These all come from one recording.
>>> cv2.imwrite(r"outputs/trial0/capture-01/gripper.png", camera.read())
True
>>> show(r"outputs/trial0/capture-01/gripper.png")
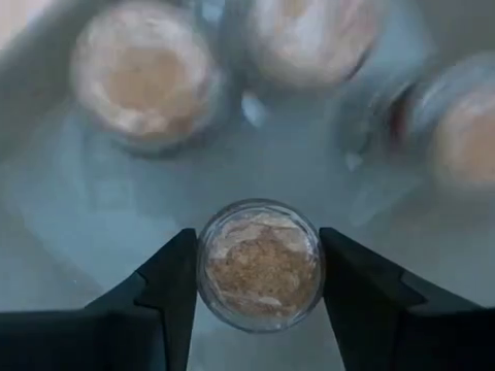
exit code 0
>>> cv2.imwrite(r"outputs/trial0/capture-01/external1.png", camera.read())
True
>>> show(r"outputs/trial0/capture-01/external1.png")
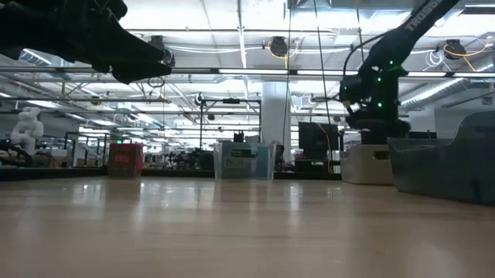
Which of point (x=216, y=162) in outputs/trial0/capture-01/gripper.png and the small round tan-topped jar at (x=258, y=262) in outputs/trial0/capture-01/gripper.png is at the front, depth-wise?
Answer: the small round tan-topped jar at (x=258, y=262) in outputs/trial0/capture-01/gripper.png
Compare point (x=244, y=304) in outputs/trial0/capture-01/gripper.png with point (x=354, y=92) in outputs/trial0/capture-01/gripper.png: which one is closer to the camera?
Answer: point (x=244, y=304) in outputs/trial0/capture-01/gripper.png
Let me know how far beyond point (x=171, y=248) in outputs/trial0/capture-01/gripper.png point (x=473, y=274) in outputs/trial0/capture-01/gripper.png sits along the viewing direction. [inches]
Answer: approx. 3.5 in
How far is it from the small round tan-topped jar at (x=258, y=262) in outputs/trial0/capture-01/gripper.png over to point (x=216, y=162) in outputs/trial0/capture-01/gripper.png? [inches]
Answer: approx. 2.7 in
